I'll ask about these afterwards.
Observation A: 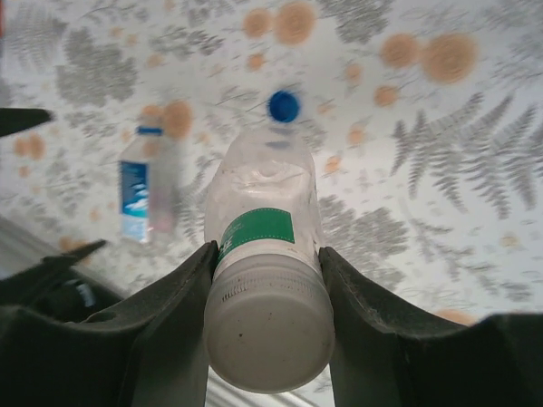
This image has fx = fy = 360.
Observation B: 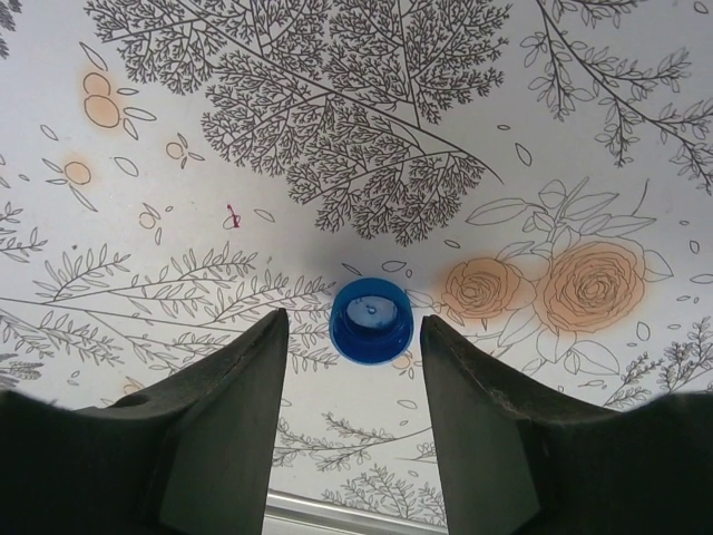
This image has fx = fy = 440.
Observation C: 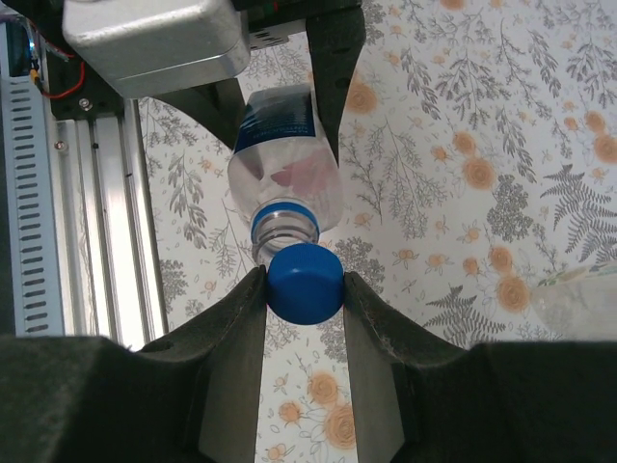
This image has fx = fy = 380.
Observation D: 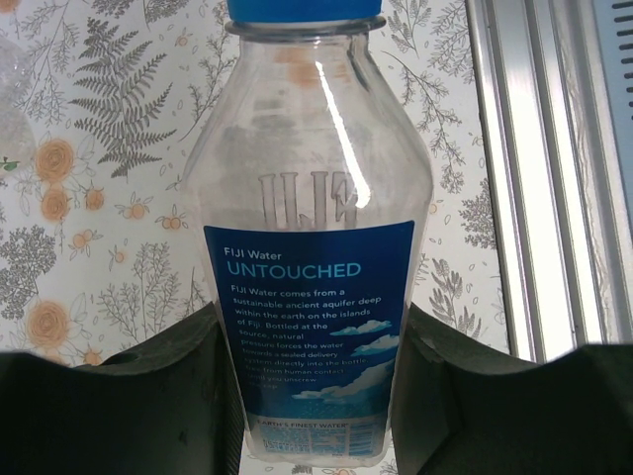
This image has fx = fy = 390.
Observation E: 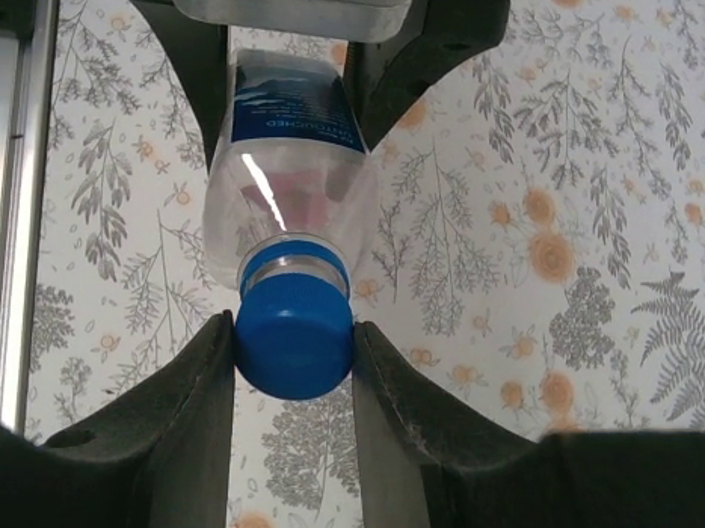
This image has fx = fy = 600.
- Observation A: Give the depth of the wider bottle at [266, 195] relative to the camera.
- Looks like 16.3cm.
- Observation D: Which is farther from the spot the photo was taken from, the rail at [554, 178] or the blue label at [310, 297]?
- The rail is the farther one.
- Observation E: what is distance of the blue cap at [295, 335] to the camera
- Estimated at 13.6cm.
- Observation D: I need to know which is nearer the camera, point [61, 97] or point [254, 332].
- That would be point [254, 332].
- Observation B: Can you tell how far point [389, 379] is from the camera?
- Depth: 18.4cm.
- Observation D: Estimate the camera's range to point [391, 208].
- Its depth is about 7.3cm.
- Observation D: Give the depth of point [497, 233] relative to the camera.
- 29.1cm or so.
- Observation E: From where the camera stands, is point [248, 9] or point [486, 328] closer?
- Point [248, 9], I think.
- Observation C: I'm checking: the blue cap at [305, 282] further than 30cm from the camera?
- no
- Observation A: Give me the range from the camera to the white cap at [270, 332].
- 10.2cm from the camera.
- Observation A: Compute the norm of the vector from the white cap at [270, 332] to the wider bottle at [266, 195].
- Roughly 7.3cm in a straight line.
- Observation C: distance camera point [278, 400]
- 36.6cm or so.
